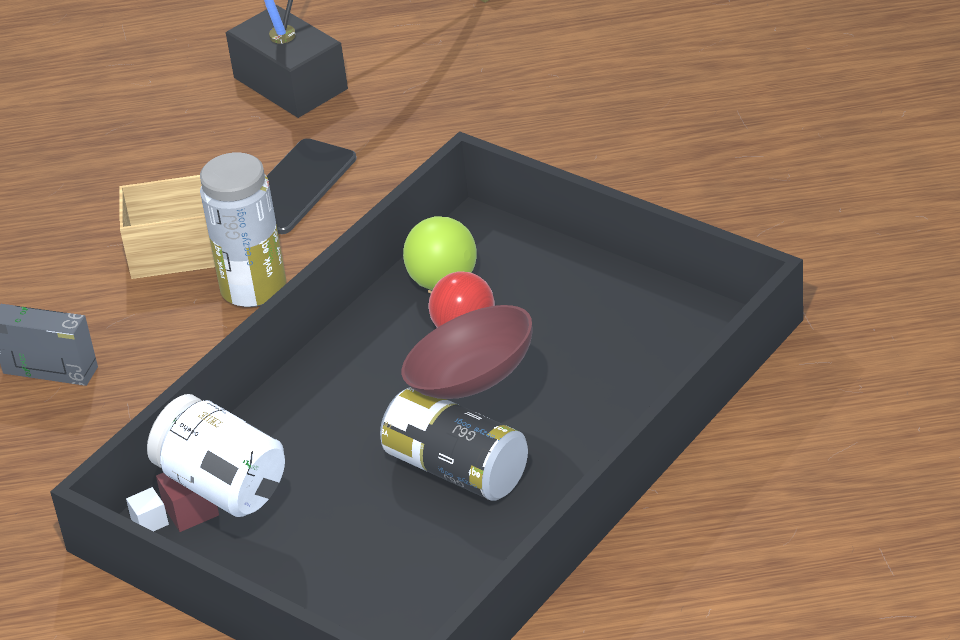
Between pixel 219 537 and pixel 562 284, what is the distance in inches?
17.52

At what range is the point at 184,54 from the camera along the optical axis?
286.4cm

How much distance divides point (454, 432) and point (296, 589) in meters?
0.196

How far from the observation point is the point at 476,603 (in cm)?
209.4

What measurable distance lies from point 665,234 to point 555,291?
0.121 m

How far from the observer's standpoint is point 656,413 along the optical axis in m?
2.246

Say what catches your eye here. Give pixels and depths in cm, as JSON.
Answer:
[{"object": "can", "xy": [454, 443], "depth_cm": 225.9}, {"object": "box", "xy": [46, 345], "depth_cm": 243.2}]

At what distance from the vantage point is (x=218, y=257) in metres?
2.486

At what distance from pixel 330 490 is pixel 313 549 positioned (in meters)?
0.074

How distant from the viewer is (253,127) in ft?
9.015

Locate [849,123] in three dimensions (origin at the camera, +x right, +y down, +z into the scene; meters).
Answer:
(0.383, -0.204, 2.660)

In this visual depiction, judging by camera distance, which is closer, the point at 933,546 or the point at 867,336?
the point at 933,546

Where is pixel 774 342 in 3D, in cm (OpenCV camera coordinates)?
(27.5, 2.1, 239.8)

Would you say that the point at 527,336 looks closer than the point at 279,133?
Yes

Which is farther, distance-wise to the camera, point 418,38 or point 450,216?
point 418,38

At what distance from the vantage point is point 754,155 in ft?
8.640

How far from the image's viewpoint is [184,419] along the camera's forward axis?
2230 mm

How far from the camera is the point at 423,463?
7.496 ft
